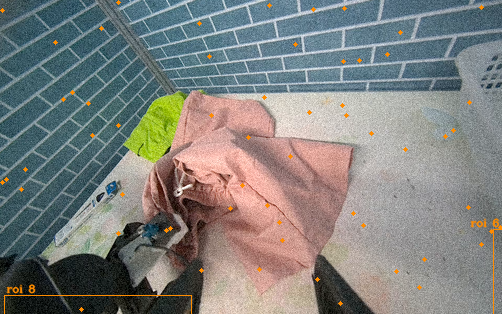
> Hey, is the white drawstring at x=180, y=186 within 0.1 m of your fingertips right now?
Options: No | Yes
No
